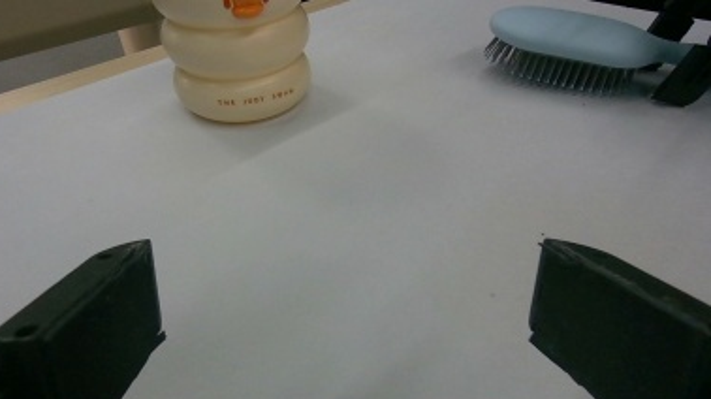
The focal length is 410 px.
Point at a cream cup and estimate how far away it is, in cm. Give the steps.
Pixel: (237, 70)
Endpoints: (173, 62), (307, 62)
Span in pixels = 307 - 173 = 134 px
Physical span ≈ 9.2 cm
Depth = focal length * physical span / span in pixels = 410 * 9.2 / 134 = 28.1 cm
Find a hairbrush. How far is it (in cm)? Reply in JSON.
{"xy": [574, 31], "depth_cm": 30.5}
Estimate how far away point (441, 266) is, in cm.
19.8
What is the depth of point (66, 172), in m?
0.262
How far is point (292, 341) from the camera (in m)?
0.170
